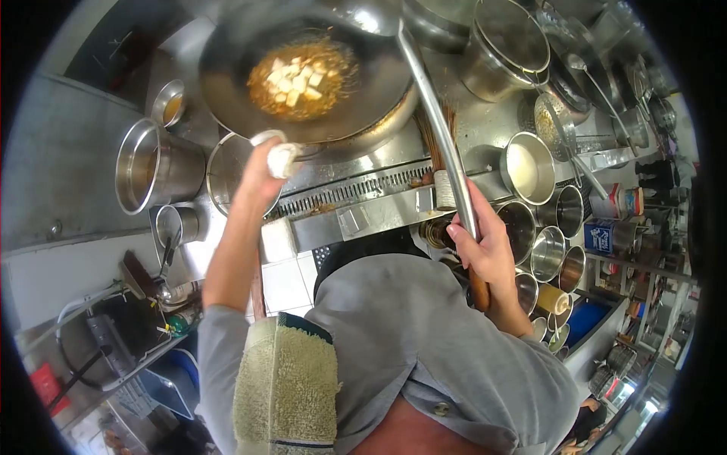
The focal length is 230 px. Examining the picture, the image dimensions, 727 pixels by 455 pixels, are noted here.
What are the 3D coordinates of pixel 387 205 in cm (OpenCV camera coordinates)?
(8.4, -5.7, 54.6)

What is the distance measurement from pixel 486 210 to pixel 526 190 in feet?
1.412

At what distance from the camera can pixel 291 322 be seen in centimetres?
17.6

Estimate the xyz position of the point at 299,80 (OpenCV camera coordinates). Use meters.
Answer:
(-0.118, -0.331, 0.428)

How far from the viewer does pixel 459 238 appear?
10.50 inches

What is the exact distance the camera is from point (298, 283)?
138.3 cm

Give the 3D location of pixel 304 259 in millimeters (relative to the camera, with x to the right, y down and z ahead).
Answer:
(-291, 178, 1391)

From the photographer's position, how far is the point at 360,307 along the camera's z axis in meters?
0.281

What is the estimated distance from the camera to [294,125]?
41.2 cm

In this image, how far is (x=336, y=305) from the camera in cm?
32.6

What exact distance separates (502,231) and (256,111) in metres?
0.474

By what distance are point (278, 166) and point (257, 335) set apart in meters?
0.241

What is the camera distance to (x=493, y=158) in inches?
21.48

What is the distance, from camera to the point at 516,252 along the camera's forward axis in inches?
21.43

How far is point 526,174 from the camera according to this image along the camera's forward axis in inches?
20.15

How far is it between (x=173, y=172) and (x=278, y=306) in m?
1.153
